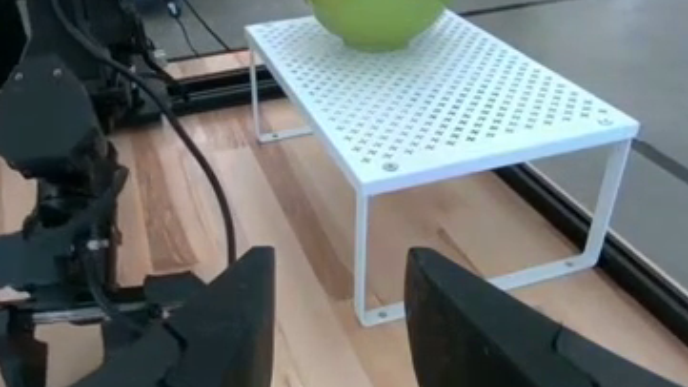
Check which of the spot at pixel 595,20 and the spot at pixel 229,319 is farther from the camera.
The spot at pixel 595,20
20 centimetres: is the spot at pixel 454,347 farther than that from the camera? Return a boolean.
False
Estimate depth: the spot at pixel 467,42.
Approximately 59.6 centimetres
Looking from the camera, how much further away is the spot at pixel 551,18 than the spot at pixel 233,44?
Approximately 68.0 centimetres
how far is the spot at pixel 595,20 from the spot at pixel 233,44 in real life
Approximately 211.5 centimetres
